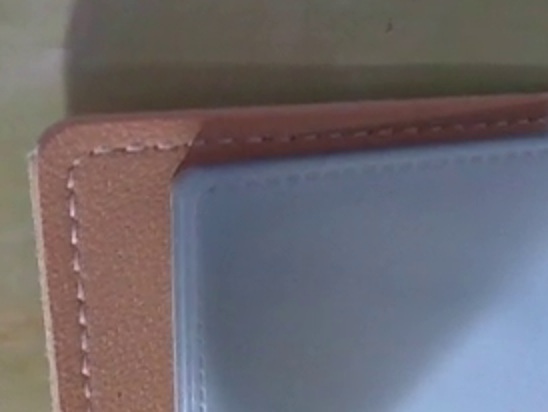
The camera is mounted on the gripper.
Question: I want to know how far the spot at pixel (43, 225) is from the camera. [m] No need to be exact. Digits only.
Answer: 0.08

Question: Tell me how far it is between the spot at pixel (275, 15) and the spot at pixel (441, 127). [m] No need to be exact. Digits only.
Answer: 0.02

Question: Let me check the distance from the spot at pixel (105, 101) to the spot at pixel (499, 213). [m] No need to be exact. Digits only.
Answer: 0.05

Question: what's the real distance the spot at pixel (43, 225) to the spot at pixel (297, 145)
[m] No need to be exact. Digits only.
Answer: 0.03

